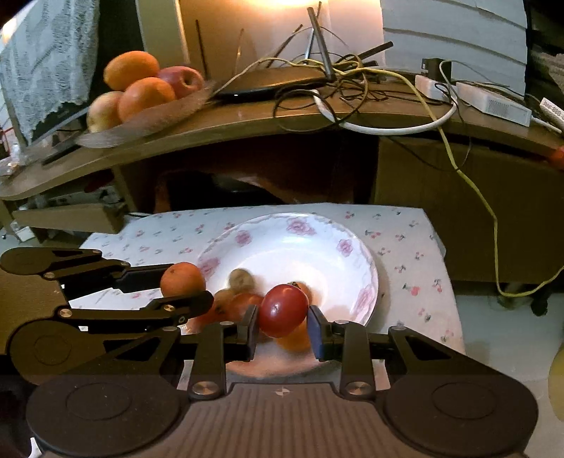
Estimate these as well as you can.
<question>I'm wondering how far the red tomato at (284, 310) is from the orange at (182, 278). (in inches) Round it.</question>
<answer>It comes to 3 inches.</answer>
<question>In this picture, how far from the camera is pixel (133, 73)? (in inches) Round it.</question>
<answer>I'd estimate 11 inches.</answer>
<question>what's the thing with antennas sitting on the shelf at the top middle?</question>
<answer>It looks like a black wifi router with cables around it.</answer>
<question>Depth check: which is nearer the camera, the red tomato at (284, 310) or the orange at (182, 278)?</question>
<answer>The red tomato is the nearer one.</answer>
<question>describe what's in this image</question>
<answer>A black gripper holds a shiny red round item over a floral plate of fruit or vegetables on a patterned white surface, with a wooden shelf of cables, a router and a bowl of fruit behind.</answer>
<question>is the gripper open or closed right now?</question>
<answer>Mostly closed, pinching a round red item</answer>
